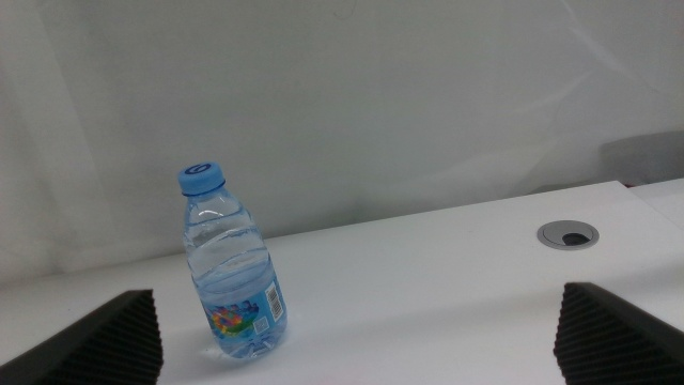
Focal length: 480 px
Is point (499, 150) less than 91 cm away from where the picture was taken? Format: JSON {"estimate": true}
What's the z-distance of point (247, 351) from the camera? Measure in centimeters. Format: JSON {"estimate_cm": 40.0}
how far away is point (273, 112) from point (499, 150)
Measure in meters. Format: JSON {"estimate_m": 0.282}
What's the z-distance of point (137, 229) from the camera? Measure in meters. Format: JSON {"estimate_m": 0.596}
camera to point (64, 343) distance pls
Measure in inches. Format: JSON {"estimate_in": 3.5}
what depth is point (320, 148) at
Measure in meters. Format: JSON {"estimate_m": 0.573}
